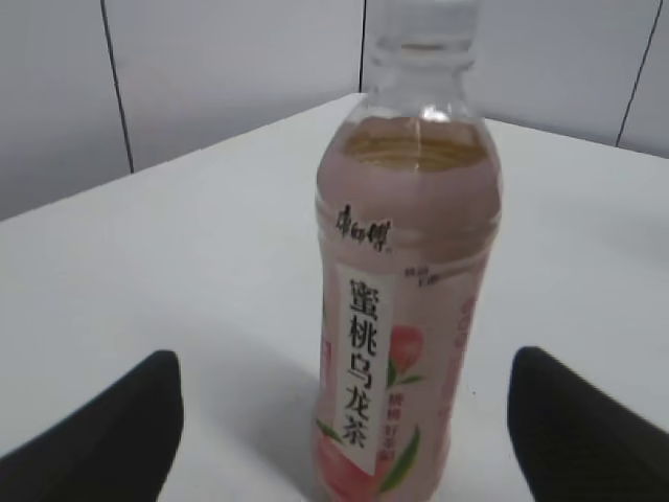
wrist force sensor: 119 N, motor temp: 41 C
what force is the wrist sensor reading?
The wrist force sensor reads 119 N.

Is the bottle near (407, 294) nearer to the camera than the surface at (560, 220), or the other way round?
The bottle near (407, 294)

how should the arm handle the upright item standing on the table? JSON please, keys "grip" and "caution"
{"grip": "close around the middle of the body from the sides", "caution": "squeeze gently so the plastic doesn't buckle, and keep it upright"}

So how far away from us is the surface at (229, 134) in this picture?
74.1 cm

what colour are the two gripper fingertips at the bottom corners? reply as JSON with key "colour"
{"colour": "black"}

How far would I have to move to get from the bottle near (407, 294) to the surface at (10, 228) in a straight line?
38.0 cm

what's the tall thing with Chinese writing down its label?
a bottle of peach oolong tea

